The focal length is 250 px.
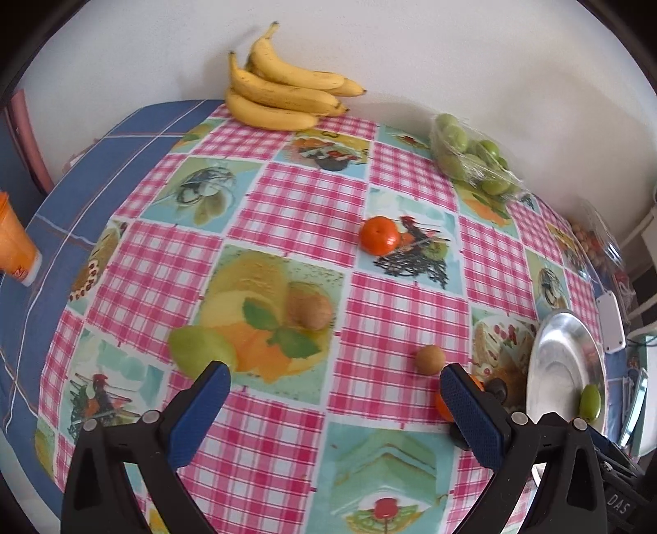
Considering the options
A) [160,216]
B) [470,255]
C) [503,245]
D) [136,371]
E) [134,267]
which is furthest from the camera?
[503,245]

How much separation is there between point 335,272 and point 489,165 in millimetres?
319

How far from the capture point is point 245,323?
0.191 meters

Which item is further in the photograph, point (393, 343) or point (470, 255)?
point (470, 255)

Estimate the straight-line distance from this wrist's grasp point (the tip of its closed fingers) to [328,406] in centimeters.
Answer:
6.7

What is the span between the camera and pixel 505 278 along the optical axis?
26.1 cm

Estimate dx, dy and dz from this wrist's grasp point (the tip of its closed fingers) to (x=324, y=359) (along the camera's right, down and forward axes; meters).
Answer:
(-0.007, 0.019, 0.058)

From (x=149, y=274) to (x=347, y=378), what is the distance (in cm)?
20.3

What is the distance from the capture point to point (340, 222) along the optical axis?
25.2 centimetres

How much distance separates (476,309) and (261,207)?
0.248 meters

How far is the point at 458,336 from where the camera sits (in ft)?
0.707

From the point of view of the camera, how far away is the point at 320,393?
17.6 cm

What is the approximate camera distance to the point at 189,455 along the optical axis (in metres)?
0.062

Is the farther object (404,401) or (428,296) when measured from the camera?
(428,296)

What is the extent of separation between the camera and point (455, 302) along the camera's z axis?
0.232 meters

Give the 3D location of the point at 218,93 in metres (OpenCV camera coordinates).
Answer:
(-0.235, -0.402, 0.359)

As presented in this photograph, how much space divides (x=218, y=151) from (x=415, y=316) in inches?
12.62

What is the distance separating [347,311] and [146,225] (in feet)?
0.766

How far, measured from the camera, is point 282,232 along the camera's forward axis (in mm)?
235

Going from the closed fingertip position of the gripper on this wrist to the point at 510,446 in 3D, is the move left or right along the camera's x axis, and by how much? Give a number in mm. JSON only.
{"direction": "right", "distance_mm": 54}

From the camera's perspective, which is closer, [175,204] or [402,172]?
[175,204]

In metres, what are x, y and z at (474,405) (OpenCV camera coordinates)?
(0.052, 0.043, 0.075)

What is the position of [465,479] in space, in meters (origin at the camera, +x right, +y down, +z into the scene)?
(0.117, 0.167, 0.152)

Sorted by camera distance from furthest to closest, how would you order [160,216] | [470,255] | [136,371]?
[470,255], [160,216], [136,371]

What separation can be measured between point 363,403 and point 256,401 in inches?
3.14

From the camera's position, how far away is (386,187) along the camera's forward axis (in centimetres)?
28.8

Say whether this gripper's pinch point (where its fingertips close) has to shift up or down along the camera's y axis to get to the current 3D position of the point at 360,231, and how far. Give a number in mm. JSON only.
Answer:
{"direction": "up", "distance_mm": 88}
